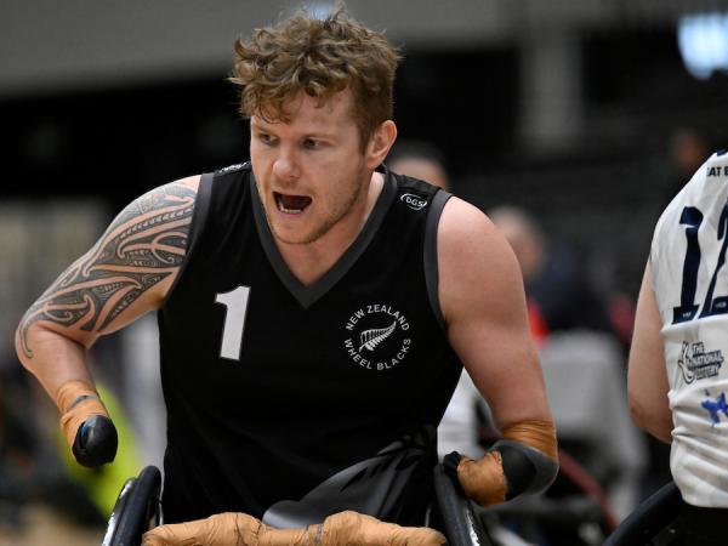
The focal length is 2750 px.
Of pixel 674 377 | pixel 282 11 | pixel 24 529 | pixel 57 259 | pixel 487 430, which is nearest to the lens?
pixel 674 377

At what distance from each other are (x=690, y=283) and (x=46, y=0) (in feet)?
93.0

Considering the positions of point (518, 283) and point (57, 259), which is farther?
point (57, 259)

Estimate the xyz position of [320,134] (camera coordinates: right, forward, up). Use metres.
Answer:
(-0.09, 5.75, 0.29)

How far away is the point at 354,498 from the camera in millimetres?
5898

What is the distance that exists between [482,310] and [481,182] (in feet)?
56.6

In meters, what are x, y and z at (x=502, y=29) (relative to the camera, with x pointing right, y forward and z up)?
(1.46, 28.90, 2.56)

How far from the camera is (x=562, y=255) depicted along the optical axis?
14491mm

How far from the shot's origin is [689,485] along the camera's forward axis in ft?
16.6

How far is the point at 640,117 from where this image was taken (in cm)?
2412

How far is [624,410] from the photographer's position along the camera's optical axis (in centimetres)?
1230

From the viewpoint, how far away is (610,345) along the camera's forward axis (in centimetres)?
1403

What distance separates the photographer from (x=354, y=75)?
5.77 metres

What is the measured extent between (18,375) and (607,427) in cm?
1266

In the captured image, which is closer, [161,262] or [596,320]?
[161,262]

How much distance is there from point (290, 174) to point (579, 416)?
6.50 metres

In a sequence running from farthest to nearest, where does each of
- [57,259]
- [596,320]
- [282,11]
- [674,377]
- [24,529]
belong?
[57,259] → [24,529] → [596,320] → [282,11] → [674,377]

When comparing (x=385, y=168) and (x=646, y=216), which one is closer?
(x=385, y=168)

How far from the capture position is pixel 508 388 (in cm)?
600

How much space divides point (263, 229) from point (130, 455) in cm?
1232

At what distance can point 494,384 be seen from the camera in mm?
5992

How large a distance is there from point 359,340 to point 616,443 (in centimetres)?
634

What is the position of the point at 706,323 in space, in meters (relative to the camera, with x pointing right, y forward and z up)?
(0.63, 5.04, -0.09)
